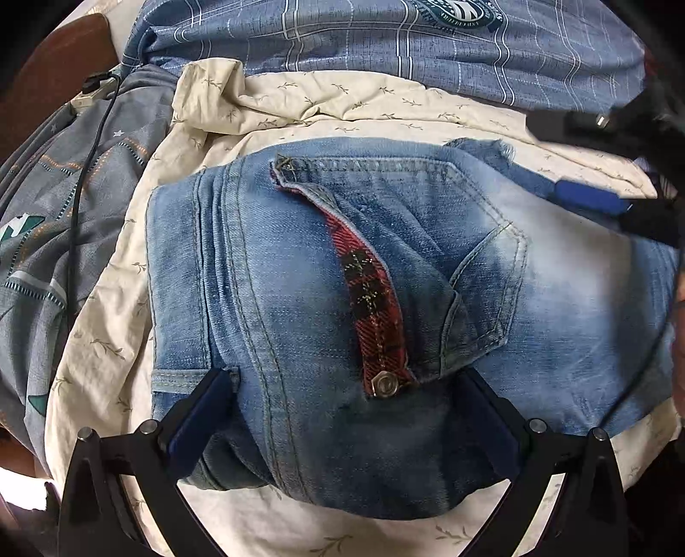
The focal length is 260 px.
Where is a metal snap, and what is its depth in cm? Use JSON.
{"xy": [385, 385], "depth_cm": 9.0}
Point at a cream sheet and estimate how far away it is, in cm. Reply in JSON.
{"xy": [342, 102], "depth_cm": 26.2}
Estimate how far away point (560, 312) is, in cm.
11.7
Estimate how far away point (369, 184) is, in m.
0.12
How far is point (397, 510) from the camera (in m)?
0.07
